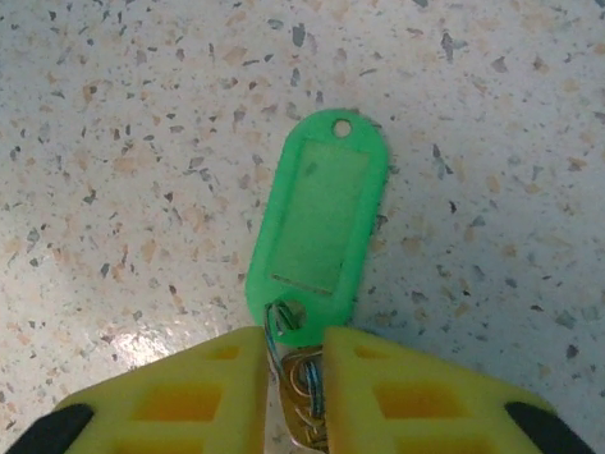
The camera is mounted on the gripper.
The picture puts the green key tag @ (x=331, y=170) at a depth of 0.104 metres.
The green key tag @ (x=331, y=170) measures 0.022 metres across.
Measured along its longest side, the green key tag @ (x=331, y=170) is about 0.050 metres.
